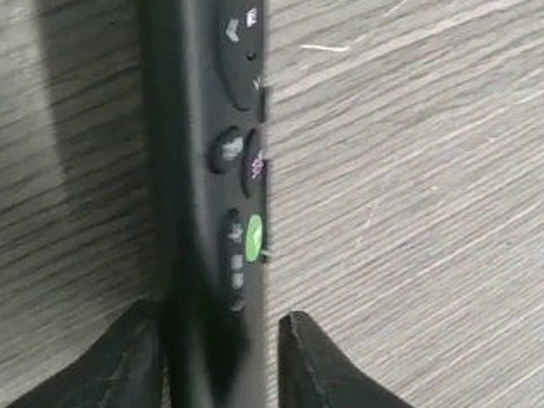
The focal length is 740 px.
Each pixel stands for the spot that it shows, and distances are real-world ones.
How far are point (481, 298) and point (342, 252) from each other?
0.063m

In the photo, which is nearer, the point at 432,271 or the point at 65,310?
the point at 65,310

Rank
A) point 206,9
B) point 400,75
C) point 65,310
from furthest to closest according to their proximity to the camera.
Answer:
1. point 400,75
2. point 65,310
3. point 206,9

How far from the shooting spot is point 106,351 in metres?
0.113

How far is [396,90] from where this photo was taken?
0.173m

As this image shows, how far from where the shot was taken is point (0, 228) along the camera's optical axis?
0.131m

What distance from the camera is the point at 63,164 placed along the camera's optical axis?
133 millimetres

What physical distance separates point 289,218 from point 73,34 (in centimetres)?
6.5

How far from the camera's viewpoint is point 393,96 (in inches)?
6.83

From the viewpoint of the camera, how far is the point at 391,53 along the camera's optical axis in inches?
6.64

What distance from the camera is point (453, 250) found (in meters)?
0.206

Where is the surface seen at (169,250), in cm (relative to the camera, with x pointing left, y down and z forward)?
(1.9, 0.9, 13.3)

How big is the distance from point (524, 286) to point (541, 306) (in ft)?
0.052

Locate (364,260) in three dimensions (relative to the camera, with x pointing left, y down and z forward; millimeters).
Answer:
(-23, 15, 188)

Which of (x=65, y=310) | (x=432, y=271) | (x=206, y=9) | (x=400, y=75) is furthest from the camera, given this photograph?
(x=432, y=271)

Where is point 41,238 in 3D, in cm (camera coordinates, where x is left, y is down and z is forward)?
(4.3, 0.7, 13.6)

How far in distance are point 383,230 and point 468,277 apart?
42mm

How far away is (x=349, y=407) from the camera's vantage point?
9.1 cm

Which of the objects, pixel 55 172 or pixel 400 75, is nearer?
pixel 55 172

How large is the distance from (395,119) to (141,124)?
0.065 meters

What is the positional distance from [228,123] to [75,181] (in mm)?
32

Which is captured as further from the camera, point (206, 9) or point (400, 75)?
point (400, 75)

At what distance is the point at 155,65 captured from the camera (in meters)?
0.122
